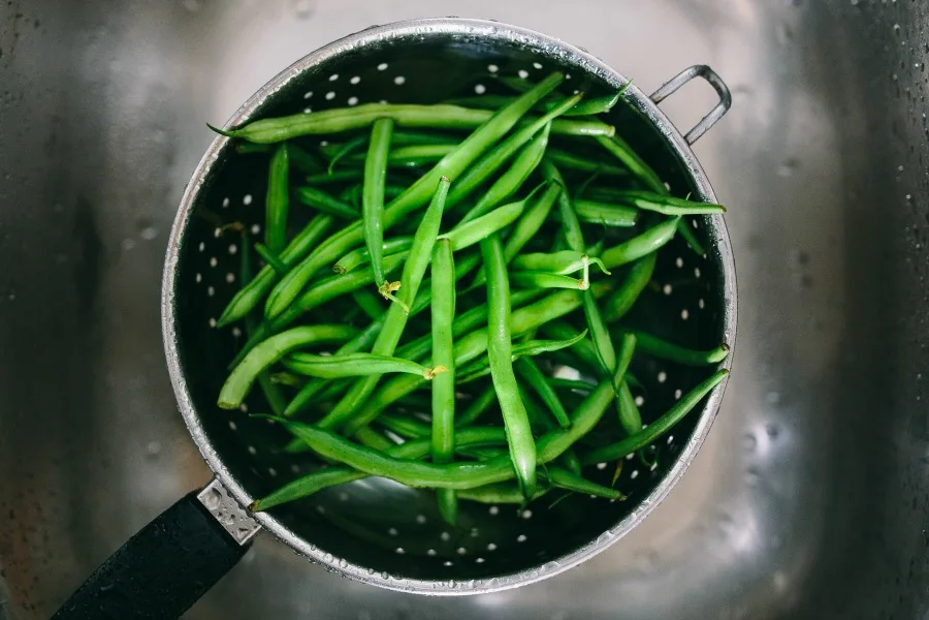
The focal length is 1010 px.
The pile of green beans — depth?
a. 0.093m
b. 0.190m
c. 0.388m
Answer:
c.
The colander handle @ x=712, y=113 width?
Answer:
0.025m
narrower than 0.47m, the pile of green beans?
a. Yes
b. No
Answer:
a.
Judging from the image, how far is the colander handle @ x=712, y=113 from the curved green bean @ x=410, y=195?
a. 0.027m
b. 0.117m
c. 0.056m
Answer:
b.
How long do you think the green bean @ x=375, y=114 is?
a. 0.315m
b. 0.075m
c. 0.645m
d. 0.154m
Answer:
d.
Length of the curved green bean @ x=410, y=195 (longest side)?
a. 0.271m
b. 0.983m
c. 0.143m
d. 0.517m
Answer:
c.
